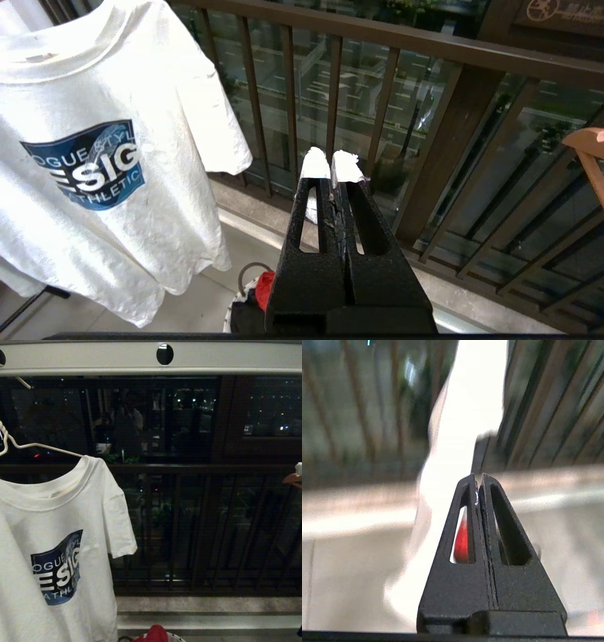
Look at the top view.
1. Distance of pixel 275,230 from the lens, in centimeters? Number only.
119.6
